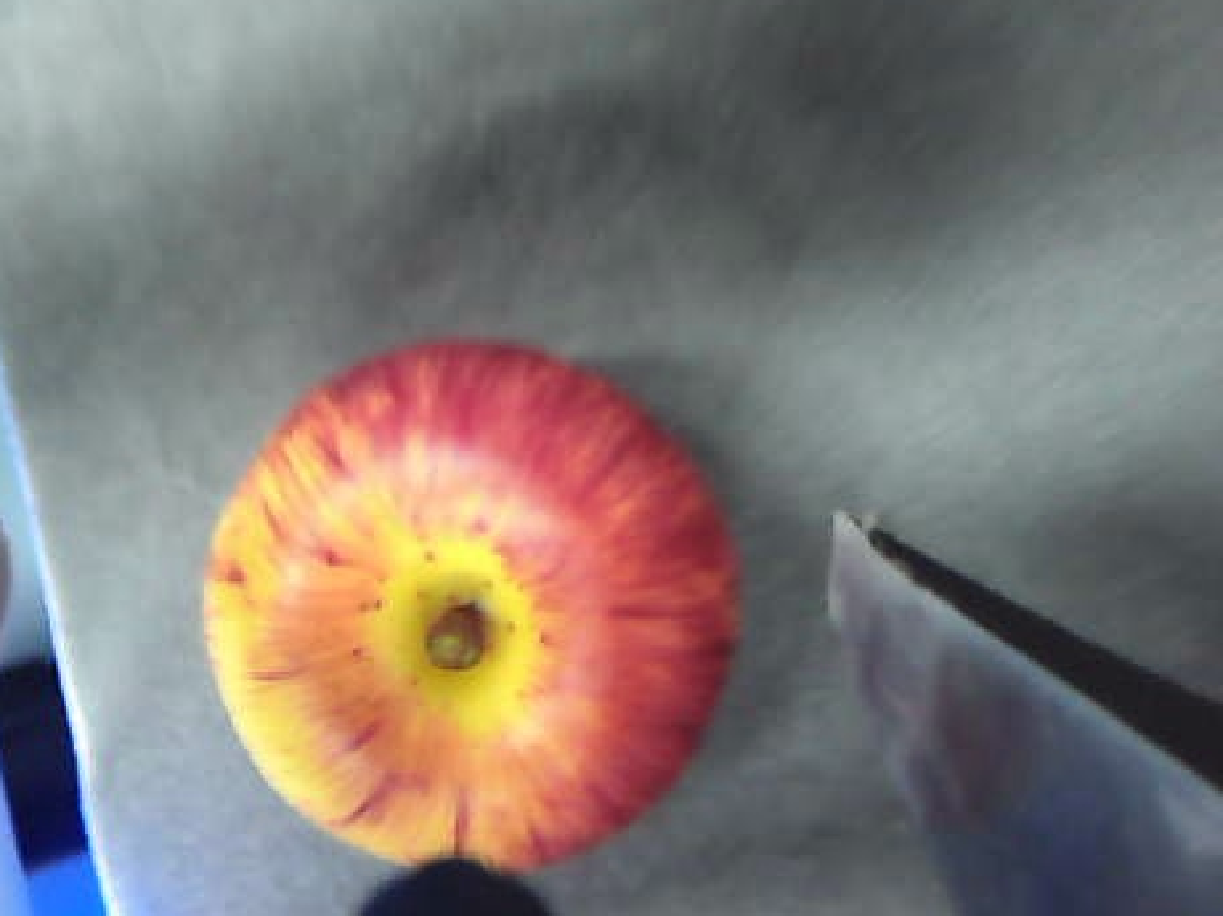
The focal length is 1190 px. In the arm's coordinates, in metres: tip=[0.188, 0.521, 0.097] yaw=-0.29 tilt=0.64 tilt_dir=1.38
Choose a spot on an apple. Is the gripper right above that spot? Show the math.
Apple: pixel (473, 609)
Spot straight below the gripper: (447, 563)
Gap right in the image ≈ 0.003 m
Gap up in the image ≈ -0.006 m
Image right, in the arm's axes = (cos(yaw), sin(yaw)) = (cos(-0.29), sin(-0.29)) = (0.958, -0.286)
Image up, in the arm's axes = (-sin(yaw), cos(yaw)) = (0.286, 0.958)
Move = gap right × image right + gap up × image up = 0.003 × (0.958, -0.286) + (-0.006) × (0.286, 0.958) = (0.001, -0.007) m
Target = tip + move = (0.188, 0.521) + (0.001, -0.007) = (0.189, 0.514) m
Distance to move = √(0.001² + (-0.007)²) = 0.007 m
Lined up (within 0.02 m)? 0.007 < 0.02, so yes
